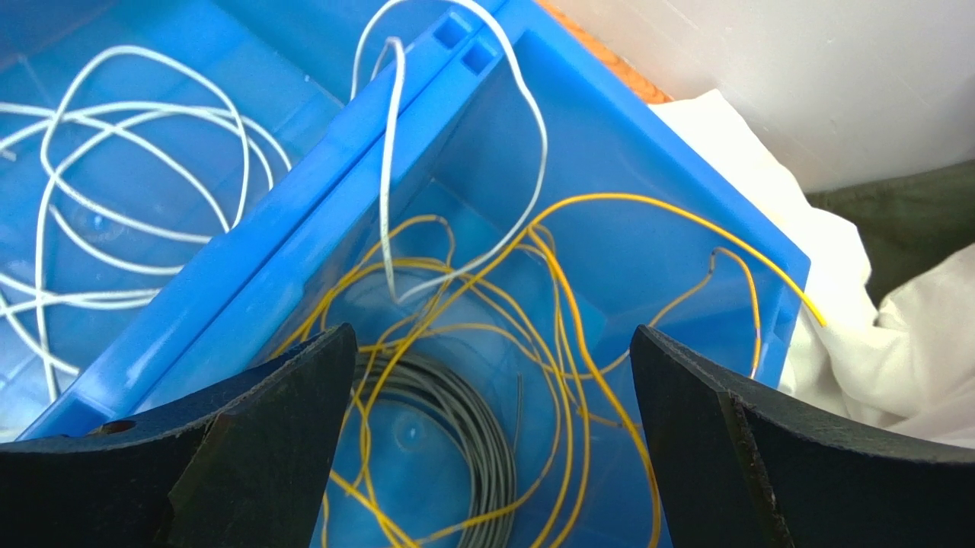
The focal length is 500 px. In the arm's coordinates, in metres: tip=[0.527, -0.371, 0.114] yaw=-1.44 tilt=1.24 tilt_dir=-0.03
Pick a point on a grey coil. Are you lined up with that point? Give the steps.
Grey coil: at (421, 385)
Spot straight below the gripper: (410, 375)
Offset right in the picture ≈ 0.005 m
Offset up in the picture ≈ -0.005 m
Picture right, in the arm's axes = (cos(yaw), sin(yaw)) = (cos(-1.44), sin(-1.44)) = (0.130, -0.991)
Picture up, in the arm's axes = (-sin(yaw), cos(yaw)) = (0.991, 0.130)
Move = offset right × picture right + offset up × picture up = 0.005 × (0.130, -0.991) + (-0.005) × (0.991, 0.130) = (-0.004, -0.006) m
Goal = tip + move = (0.527, -0.371) + (-0.004, -0.006) = (0.523, -0.377) m
Distance to move = √((-0.004)² + (-0.006)²) = 0.007 m
Lined up (within 0.02 m)? 0.007 < 0.02, so yes
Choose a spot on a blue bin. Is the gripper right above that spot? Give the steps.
Blue bin: at (272, 48)
Spot straight below the gripper: (410, 375)
Offset right in the picture ≈ -0.081 m
Offset up in the picture ≈ 0.152 m
Picture right, in the arm's axes = (cos(yaw), sin(yaw)) = (cos(-1.44), sin(-1.44)) = (0.130, -0.991)
Picture up, in the arm's axes = (-sin(yaw), cos(yaw)) = (0.991, 0.130)
Move = offset right × picture right + offset up × picture up = -0.081 × (0.130, -0.991) + 0.152 × (0.991, 0.130) = (0.140, 0.100) m
Goal = tip + move = (0.527, -0.371) + (0.140, 0.100) = (0.667, -0.271) m
Distance to move = √(0.140² + 0.100²) = 0.172 m
Lined up (within 0.02 m)? 0.172 ≥ 0.02, so no
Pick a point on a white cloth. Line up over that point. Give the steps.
White cloth: at (881, 366)
Spot straight below the gripper: (410, 375)
Offset right in the picture ≈ 0.217 m
Offset up in the picture ≈ 0.010 m
Picture right, in the arm's axes = (cos(yaw), sin(yaw)) = (cos(-1.44), sin(-1.44)) = (0.130, -0.991)
Picture up, in the arm's axes = (-sin(yaw), cos(yaw)) = (0.991, 0.130)
Move = offset right × picture right + offset up × picture up = 0.217 × (0.130, -0.991) + 0.010 × (0.991, 0.130) = (0.038, -0.214) m
Goal = tip + move = (0.527, -0.371) + (0.038, -0.214) = (0.565, -0.585) m
Distance to move = √(0.038² + (-0.214)²) = 0.217 m
Lined up to begin with (within 0.02 m)? 0.217 ≥ 0.02, so no
